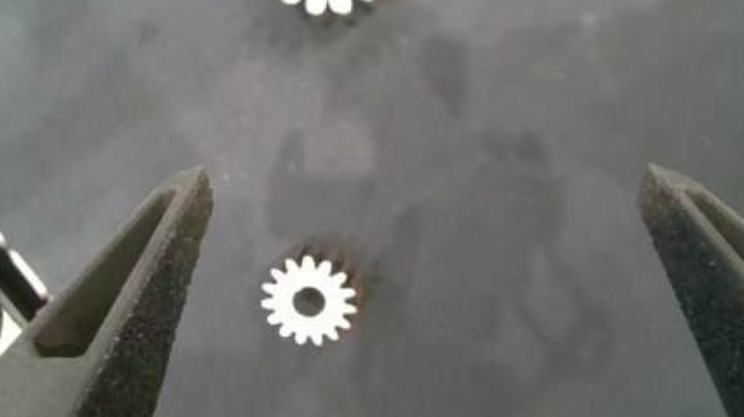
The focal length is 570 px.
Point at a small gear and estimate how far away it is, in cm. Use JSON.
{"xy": [313, 281], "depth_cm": 24.5}
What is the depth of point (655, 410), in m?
0.273
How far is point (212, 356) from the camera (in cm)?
28.8
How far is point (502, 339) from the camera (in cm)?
27.1
